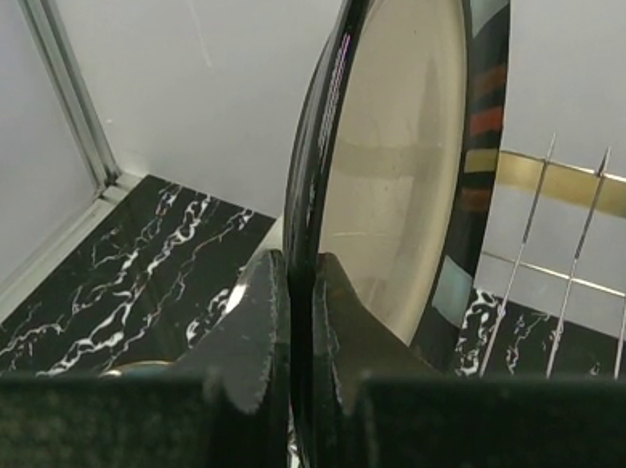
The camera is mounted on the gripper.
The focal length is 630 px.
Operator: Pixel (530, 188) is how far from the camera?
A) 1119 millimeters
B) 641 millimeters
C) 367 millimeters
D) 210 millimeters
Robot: C
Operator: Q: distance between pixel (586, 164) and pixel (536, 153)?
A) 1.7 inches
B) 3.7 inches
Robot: A
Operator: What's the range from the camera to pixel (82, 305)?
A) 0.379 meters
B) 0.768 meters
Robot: B
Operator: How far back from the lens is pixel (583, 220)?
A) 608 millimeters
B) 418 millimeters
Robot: A
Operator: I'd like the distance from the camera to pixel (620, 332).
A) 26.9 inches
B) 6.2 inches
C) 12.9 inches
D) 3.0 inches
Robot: A
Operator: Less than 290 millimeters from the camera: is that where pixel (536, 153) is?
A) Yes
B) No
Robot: B
